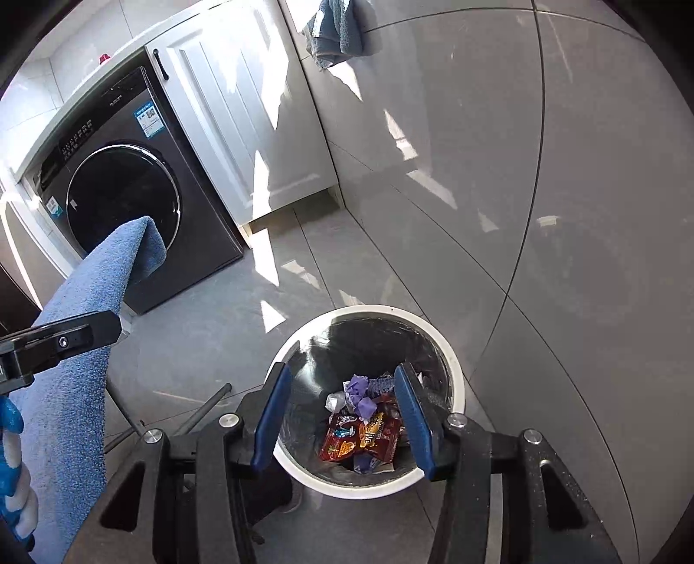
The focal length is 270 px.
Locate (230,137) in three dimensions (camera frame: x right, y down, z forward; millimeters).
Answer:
(-349, -512, 661)

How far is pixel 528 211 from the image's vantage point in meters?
0.187

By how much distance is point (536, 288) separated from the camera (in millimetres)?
220

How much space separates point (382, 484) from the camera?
0.742 feet

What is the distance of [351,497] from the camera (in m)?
0.222

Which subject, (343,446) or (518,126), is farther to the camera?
(343,446)

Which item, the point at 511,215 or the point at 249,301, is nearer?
the point at 511,215

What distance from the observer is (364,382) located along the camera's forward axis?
40.0cm

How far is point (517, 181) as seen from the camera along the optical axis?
0.184 m

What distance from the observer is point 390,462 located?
0.314 meters

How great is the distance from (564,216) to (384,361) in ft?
1.104

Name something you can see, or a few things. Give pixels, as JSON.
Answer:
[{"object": "dark washing machine", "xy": [116, 203]}]

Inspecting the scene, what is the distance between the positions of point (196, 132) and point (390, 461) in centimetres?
94.1

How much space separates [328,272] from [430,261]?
40.5 centimetres

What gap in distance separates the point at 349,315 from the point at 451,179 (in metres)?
0.226

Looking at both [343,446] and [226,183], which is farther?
[226,183]

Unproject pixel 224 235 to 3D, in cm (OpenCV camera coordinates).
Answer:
(-42.3, -23.8, 87.4)

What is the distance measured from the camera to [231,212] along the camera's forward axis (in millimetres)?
853
